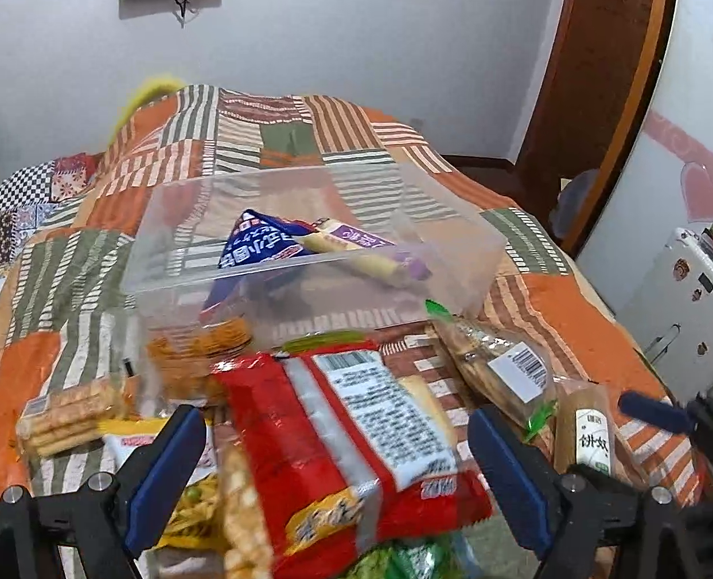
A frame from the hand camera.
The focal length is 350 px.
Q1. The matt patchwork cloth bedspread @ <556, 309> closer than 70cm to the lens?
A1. yes

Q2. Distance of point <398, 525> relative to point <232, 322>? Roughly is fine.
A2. 13cm

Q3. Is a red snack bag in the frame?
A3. yes

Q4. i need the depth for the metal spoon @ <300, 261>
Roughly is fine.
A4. not found

